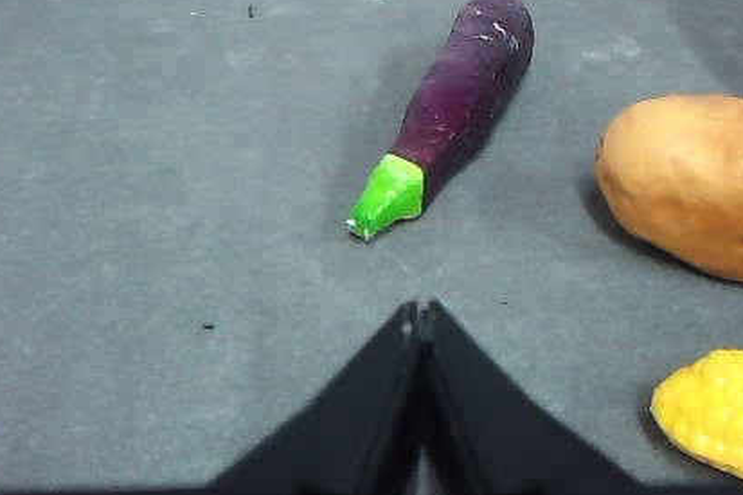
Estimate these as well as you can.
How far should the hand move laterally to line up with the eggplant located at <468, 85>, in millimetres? 20 millimetres right to line up with the eggplant located at <468, 85>.
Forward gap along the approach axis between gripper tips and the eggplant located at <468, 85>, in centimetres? 22 centimetres more.
